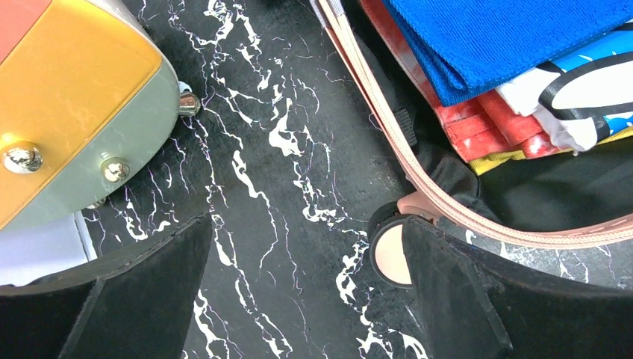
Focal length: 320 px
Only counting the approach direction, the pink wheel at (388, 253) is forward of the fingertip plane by 27 millimeters.
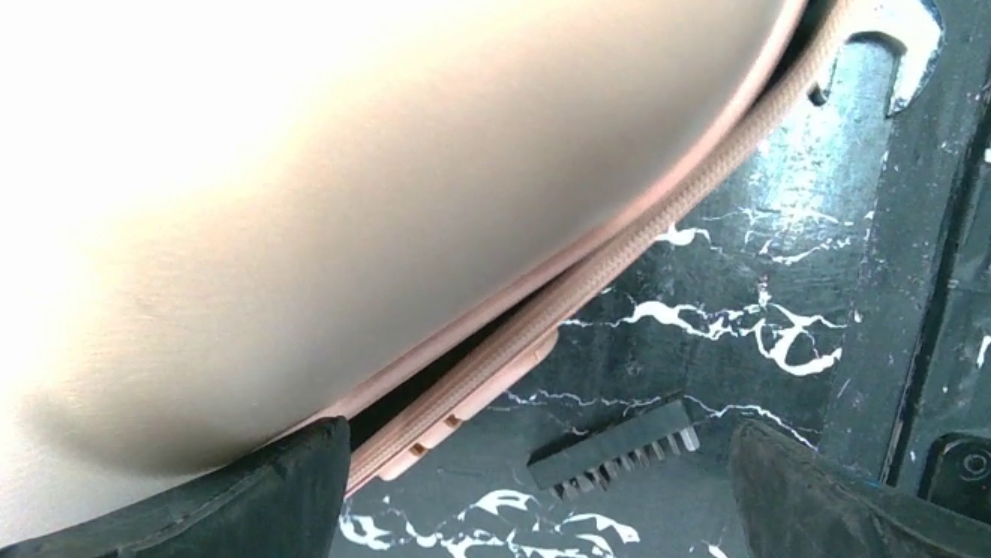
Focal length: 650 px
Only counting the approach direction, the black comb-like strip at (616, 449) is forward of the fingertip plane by 69 millimeters.
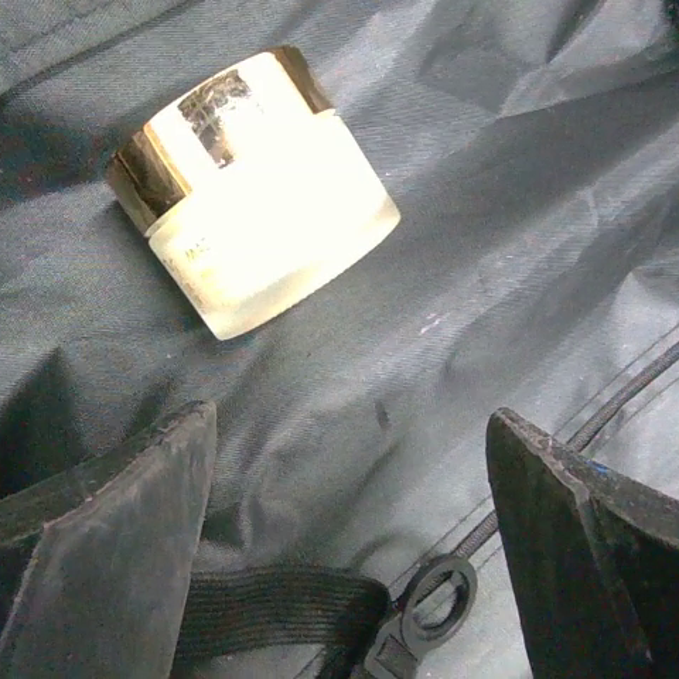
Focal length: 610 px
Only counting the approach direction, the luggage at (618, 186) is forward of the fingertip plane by 85 millimeters.
